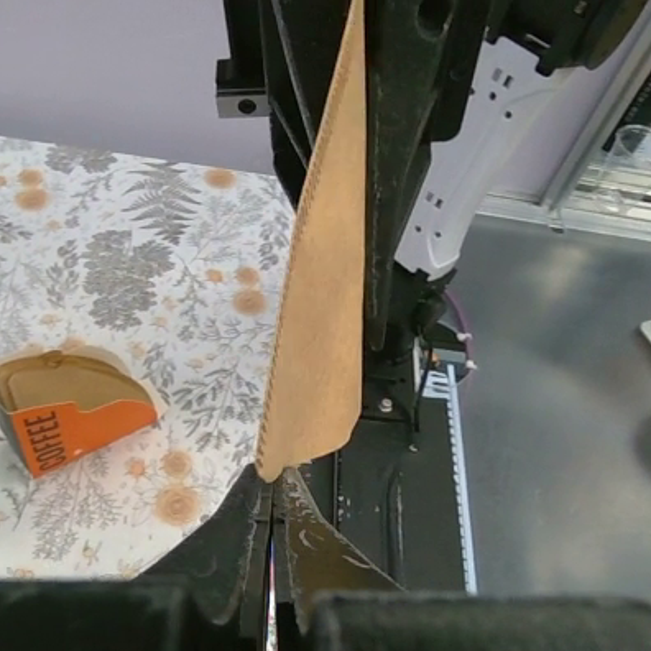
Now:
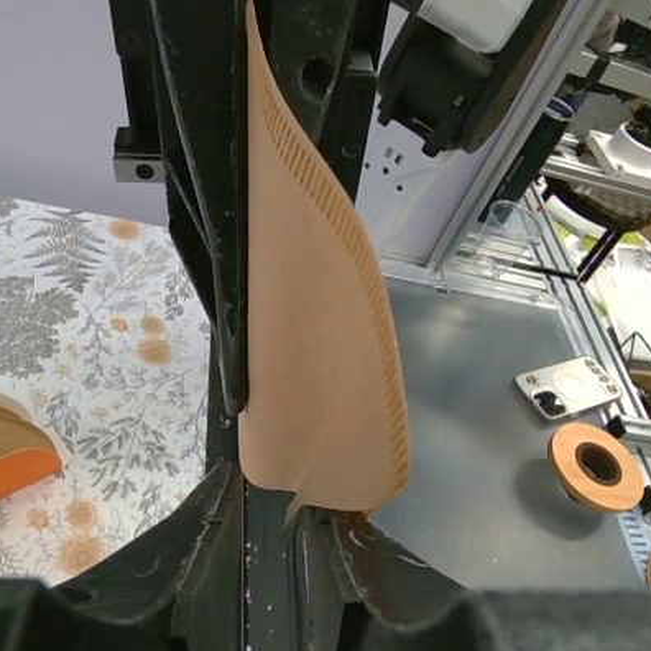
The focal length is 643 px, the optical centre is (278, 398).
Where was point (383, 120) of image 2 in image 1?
[492, 38]
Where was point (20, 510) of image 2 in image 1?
[119, 459]
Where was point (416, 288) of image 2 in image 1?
[529, 228]
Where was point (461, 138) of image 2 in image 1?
[581, 53]
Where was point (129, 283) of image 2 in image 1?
[223, 233]
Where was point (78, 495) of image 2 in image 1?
[173, 445]
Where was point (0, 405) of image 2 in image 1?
[98, 357]
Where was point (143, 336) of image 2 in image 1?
[238, 286]
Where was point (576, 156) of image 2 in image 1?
out of view
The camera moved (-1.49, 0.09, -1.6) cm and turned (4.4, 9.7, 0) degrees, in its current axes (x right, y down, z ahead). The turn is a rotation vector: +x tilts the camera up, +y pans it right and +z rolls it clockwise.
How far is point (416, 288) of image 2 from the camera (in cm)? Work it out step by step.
Same point in image 1: (529, 228)
Lens distortion: small
Corrected for the turn = (529, 228) rotated by (-4.4, -9.7, 0) degrees = (407, 287)
Shift in x = 407 − 416 = -9 px, too small to triangulate
Estimated depth ≈ 95.4 cm
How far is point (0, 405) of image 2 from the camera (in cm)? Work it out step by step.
Same point in image 1: (98, 357)
Lens distortion: small
Corrected for the turn = (98, 357) rotated by (-4.4, -9.7, 0) degrees = (-26, 405)
Shift in x = -26 − 0 = -26 px
Pixels from centre = -26 − 278 = -304 px
Depth = (focal length × move right − pixels from centre × move ahead) ÷ shift = (643 × (-1.49) − (-304) × (-1.6)) ÷ (-26) = (-958.07 − 486.4) ÷ (-26) = -1444.47 ÷ (-26) = 55.6 cm
